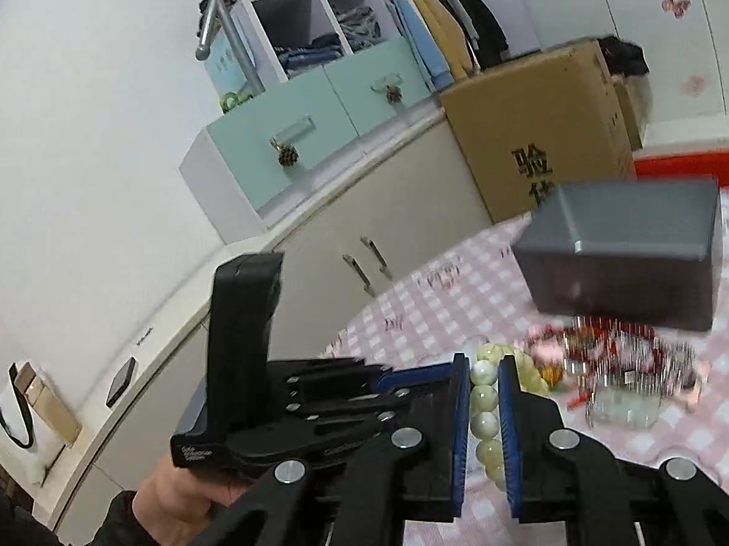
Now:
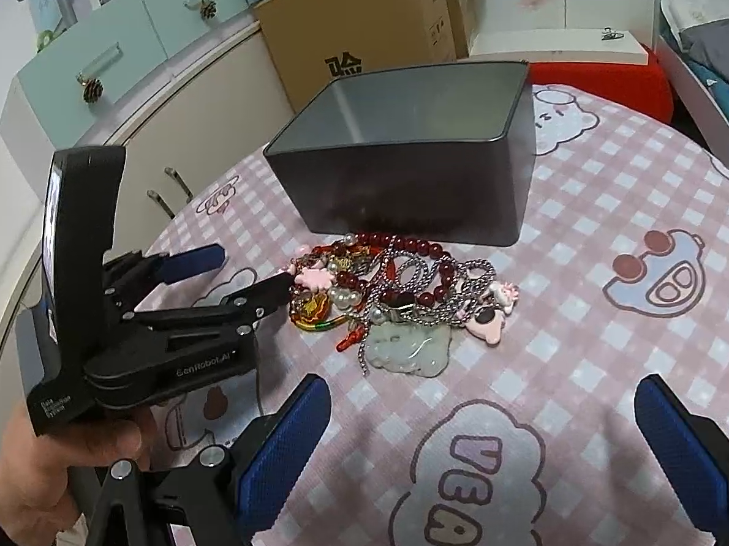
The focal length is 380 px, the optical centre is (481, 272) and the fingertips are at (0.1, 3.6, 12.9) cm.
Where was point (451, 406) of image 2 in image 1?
[657, 452]
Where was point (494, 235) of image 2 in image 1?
[692, 325]
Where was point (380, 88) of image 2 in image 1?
[596, 200]
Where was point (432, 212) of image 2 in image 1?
[644, 305]
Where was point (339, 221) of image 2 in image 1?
[567, 307]
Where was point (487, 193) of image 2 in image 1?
[694, 294]
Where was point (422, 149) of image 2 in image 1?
[648, 260]
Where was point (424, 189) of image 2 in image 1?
[645, 288]
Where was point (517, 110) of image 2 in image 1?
[714, 228]
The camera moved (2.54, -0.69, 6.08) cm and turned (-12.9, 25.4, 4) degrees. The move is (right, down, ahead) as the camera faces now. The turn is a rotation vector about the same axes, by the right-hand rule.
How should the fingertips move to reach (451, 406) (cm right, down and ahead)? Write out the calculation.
Same point in image 1: (657, 452)
Lens distortion: too large to triangulate
Depth by eye ≈ 15.4 cm
Right of the camera ≈ -1.3 cm
Down from the camera ≈ 5.7 cm
Offset = (right, down, depth) - fingertips = (-1.3, 5.7, 15.4) - (0.1, 3.6, 12.9) = (-1.4, 2.1, 2.5) cm
Would closing now pinch that exact spot? no
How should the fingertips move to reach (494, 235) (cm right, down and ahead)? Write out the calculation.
Same point in image 1: (692, 325)
Lens distortion: too large to triangulate
Depth by eye ≈ 19.8 cm
Right of the camera = (x - centre x) × depth / focal length = (494 - 481) × 19.8 / 380 = 0.7 cm
Down from the camera = (y - centre y) × depth / focal length = (235 - 272) × 19.8 / 380 = -1.9 cm
Offset = (right, down, depth) - fingertips = (0.7, -1.9, 19.8) - (0.1, 3.6, 12.9) = (0.6, -5.5, 6.9) cm
Would closing now pinch that exact spot? no
